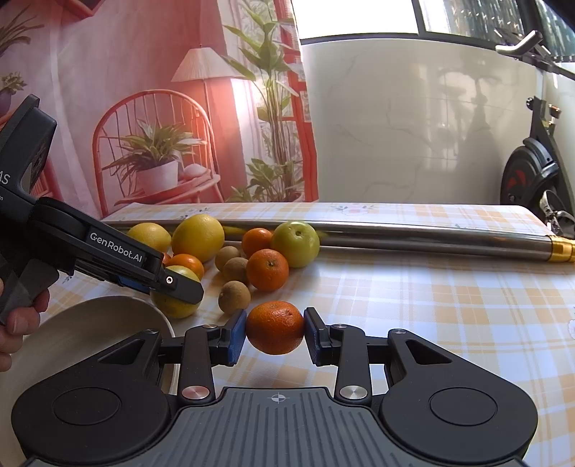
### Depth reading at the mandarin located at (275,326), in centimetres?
12.5

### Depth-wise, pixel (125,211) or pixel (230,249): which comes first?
pixel (230,249)

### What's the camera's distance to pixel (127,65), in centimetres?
56.8

